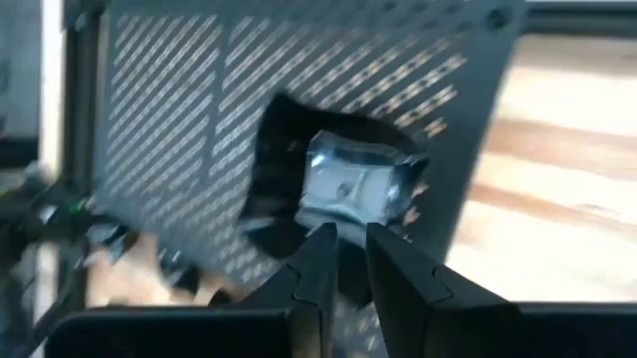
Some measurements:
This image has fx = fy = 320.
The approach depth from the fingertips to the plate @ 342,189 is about 6.1 centimeters.
